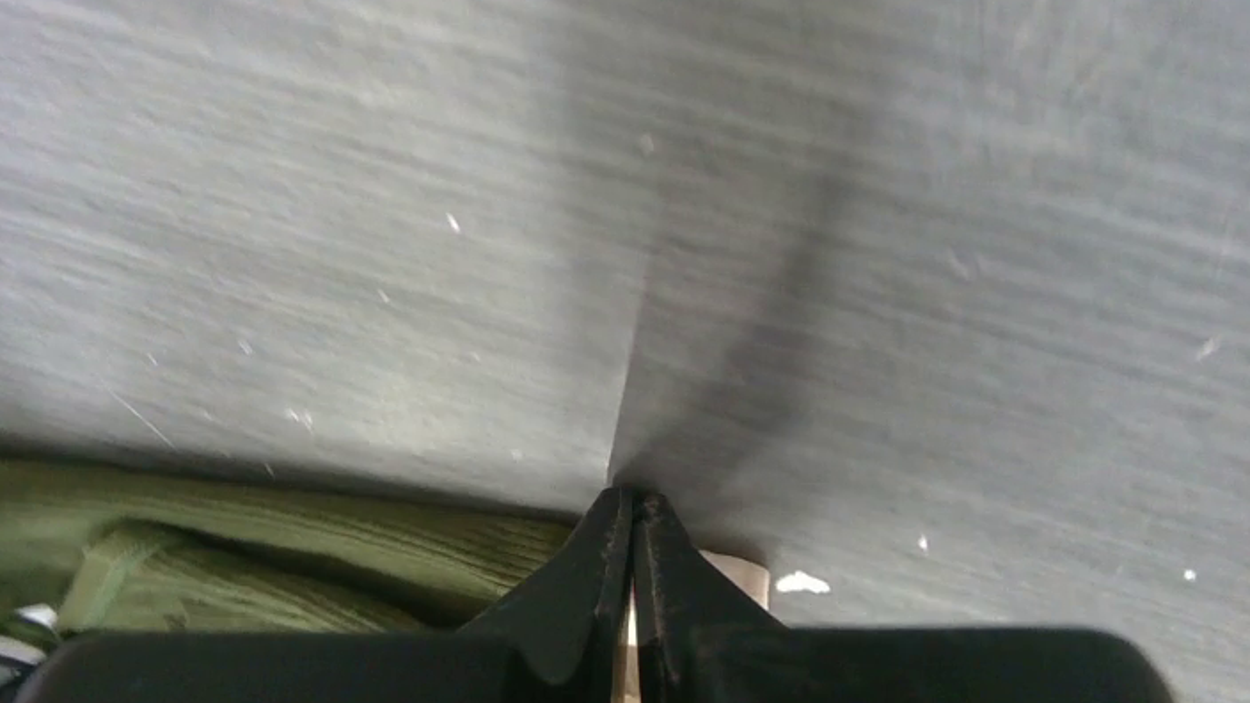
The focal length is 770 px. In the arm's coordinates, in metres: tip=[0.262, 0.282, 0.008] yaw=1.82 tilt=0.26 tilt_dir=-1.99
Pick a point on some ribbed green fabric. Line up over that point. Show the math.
Ribbed green fabric: at (2, 515)
Where the gripper would land: (628, 502)
Error right in the picture ≈ -0.153 m
Error up in the picture ≈ -0.029 m
Picture right, in the arm's axes = (cos(yaw), sin(yaw)) = (cos(1.82), sin(1.82)) = (-0.247, 0.969)
Picture up, in the arm's axes = (-sin(yaw), cos(yaw)) = (-0.969, -0.247)
Move = error right × picture right + error up × picture up = -0.153 × (-0.247, 0.969) + (-0.029) × (-0.969, -0.247) = (0.066, -0.141) m
Goal = tip + move = (0.262, 0.282) + (0.066, -0.141) = (0.328, 0.141) m
Distance to move = √(0.066² + (-0.141)²) = 0.156 m
Lined up before the move (within 0.02 m)? 0.156 ≥ 0.02, so no
